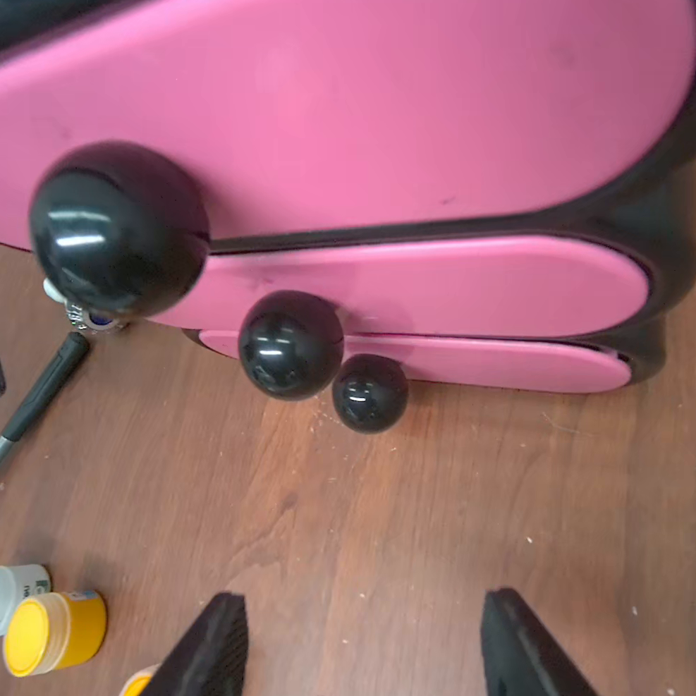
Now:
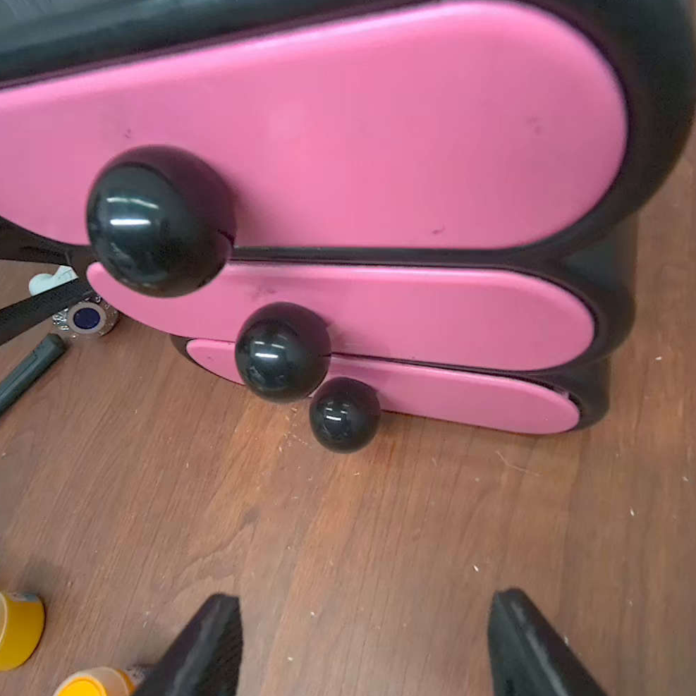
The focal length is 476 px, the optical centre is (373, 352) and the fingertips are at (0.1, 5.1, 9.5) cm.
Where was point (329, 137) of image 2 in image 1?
[306, 107]
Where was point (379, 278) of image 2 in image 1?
[388, 256]
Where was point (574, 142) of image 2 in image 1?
[622, 71]
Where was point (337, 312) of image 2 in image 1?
[346, 294]
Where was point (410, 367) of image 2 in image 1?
[435, 340]
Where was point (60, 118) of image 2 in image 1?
out of view
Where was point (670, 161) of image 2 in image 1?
out of view
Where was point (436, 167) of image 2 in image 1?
[445, 126]
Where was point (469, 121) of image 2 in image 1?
[485, 61]
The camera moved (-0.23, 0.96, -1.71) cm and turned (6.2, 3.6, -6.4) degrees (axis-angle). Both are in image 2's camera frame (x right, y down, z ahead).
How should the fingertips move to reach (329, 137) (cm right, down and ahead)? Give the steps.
Match in image 1: (306, 107)
Lens distortion: small, but non-square pixels can throw off triangulation
Depth by eye ≈ 9.2 cm
Right of the camera ≈ -0.8 cm
Down from the camera ≈ -3.9 cm
Offset = (right, down, depth) − fingertips = (-0.8, -3.9, 9.2) − (0.1, 5.1, 9.5) = (-0.9, -9.0, -0.3) cm
Between the fingers? no
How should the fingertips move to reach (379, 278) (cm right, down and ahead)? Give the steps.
Match in image 1: (388, 256)
Lens distortion: small
Without the rotation = (388, 256) rotated by (-6.2, -3.6, 6.4) degrees = (366, 309)
Shift in y = 309 − 278 = 31 px
Pixels from centre = 309 − 352 = -43 px
Depth = (focal length × move down − pixels from centre × move ahead) / shift = (476 × 0.96 − (-43) × (-1.71)) / 31 = (456.96 − 73.53) / 31 = 383.43 / 31 = 12.4 cm
Right of the camera = (x − centre x) × depth / focal length = (379 − 373) × 12.4 / 476 = 0.2 cm
Down from the camera = (y − centre y) × depth / focal length = (278 − 352) × 12.4 / 476 = -1.9 cm
Offset = (right, down, depth) − fingertips = (0.2, -1.9, 12.4) − (0.1, 5.1, 9.5) = (0.1, -7.0, 2.9) cm
Between the fingers? no
